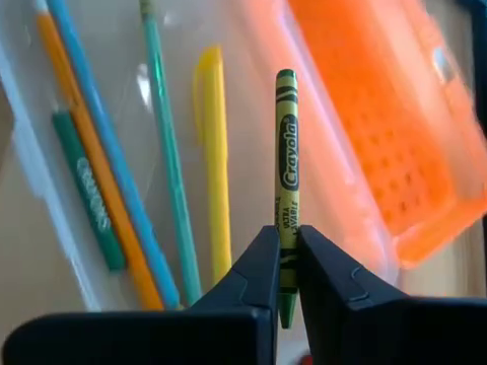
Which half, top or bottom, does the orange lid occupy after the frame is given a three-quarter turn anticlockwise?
Bottom
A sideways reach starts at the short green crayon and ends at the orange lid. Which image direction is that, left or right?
Right
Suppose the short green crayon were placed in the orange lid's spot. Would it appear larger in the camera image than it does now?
No
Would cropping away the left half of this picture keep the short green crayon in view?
No
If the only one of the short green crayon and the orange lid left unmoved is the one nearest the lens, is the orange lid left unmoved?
No
